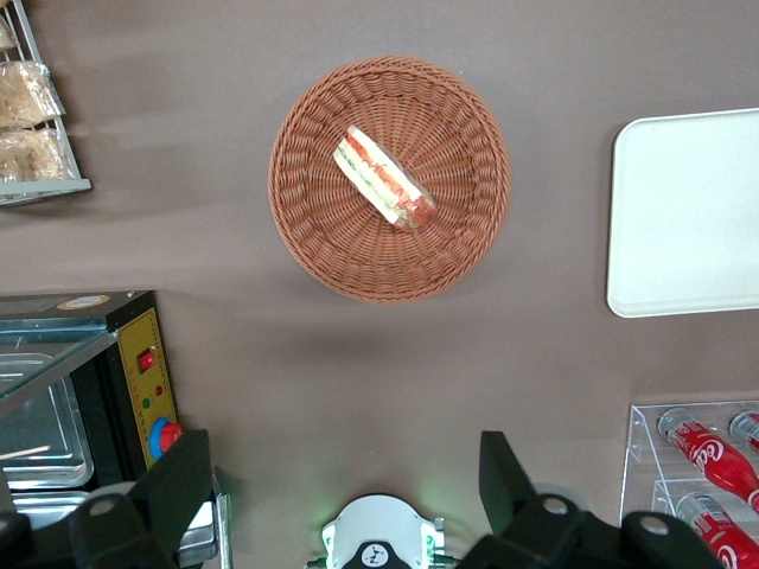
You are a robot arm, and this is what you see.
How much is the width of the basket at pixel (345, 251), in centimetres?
29.2 cm
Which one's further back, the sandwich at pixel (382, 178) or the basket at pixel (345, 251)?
The basket
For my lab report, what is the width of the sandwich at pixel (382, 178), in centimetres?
5.2 cm
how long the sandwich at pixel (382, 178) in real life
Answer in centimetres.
14.2 cm
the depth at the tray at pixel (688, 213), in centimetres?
60.9 cm
